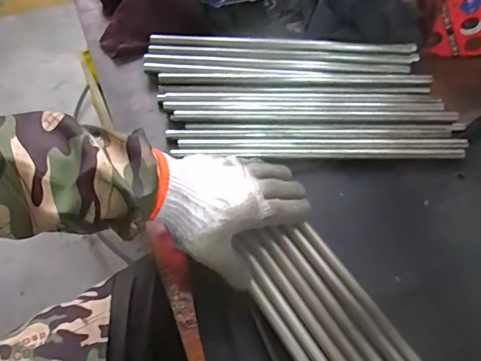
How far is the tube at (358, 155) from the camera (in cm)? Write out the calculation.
Edges: (170, 153), (465, 155)
Real size ≈ 35.9 cm
Size in pixels = sqrt((465 - 170)^2 + (155 - 153)^2) = 295 px
Focal length ≈ 440 px
Depth = focal length * real size / size in pixels = 440 * 35.9 / 295 = 53.5 cm
